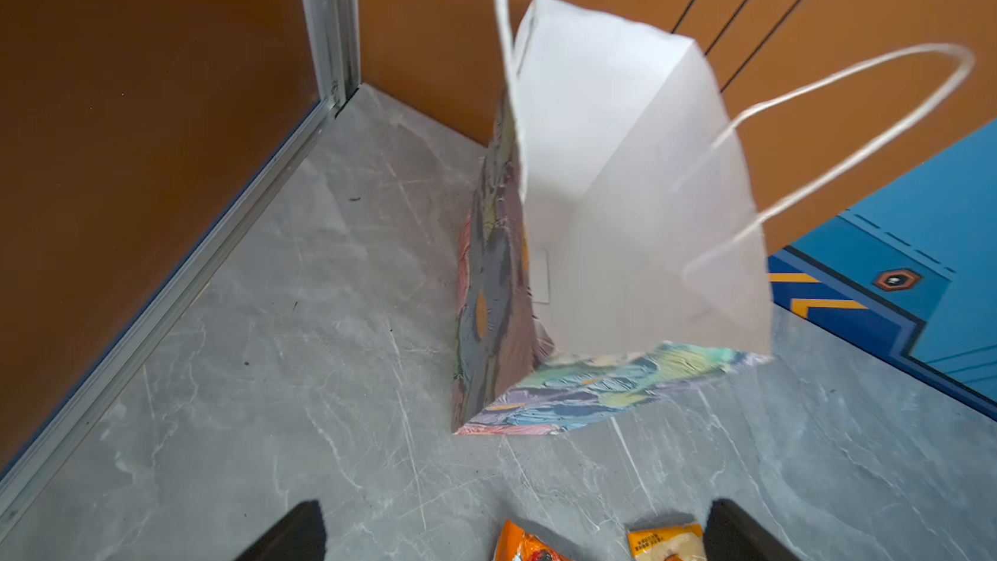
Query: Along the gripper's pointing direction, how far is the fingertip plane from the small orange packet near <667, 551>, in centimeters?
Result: 17.8 cm
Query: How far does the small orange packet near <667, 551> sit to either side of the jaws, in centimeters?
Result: Right: 14.4 cm
